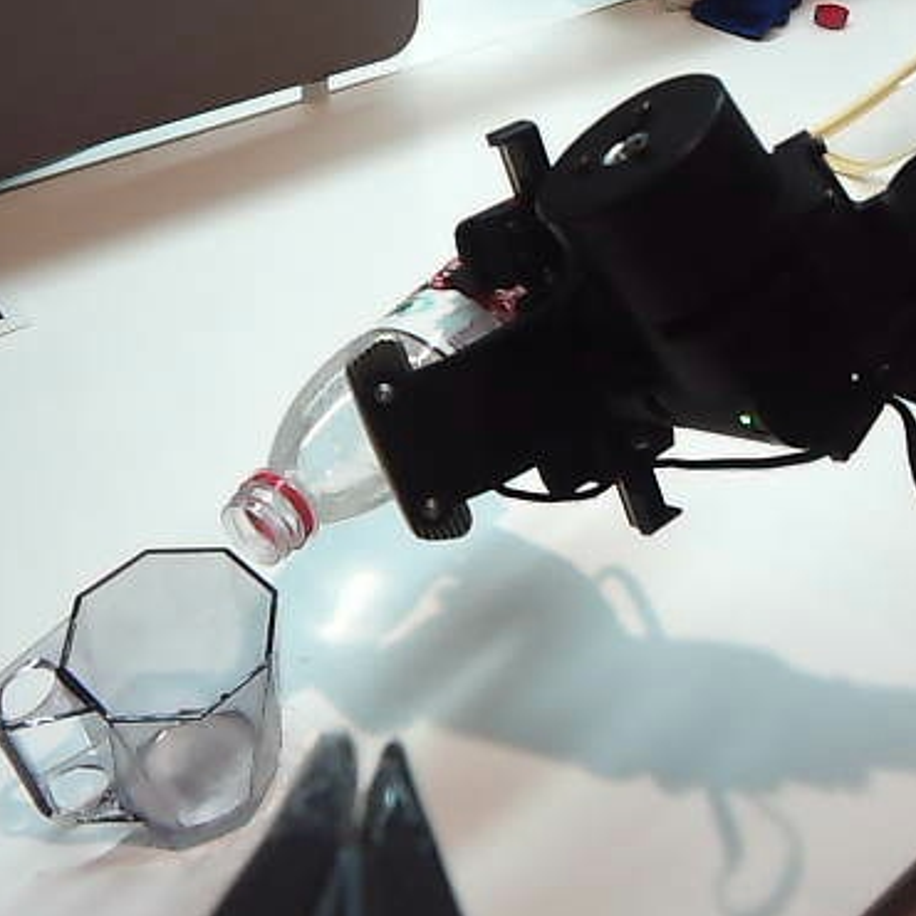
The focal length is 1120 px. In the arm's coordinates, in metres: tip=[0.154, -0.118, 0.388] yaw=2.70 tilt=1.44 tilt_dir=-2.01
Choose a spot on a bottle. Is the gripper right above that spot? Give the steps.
Bottle: pixel (325, 446)
Where the gripper would land: below the picture
Gap right in the picture ≈ -0.048 m
Gap up in the picture ≈ 0.259 m
Picture right, in the arm's axes = (cos(yaw), sin(yaw)) = (cos(2.70), sin(2.70)) = (-0.904, 0.427)
Picture up, in the arm's axes = (-sin(yaw), cos(yaw)) = (-0.427, -0.904)
Move = gap right × picture right + gap up × picture up = -0.048 × (-0.904, 0.427) + 0.259 × (-0.427, -0.904) = (-0.067, -0.255) m
Target = tip + move = (0.154, -0.118) + (-0.067, -0.255) = (0.087, -0.373) m
Length of the move = √((-0.067)² + (-0.255)²) = 0.264 m
Lined up (within 0.02 m)? 0.264 ≥ 0.02, so no
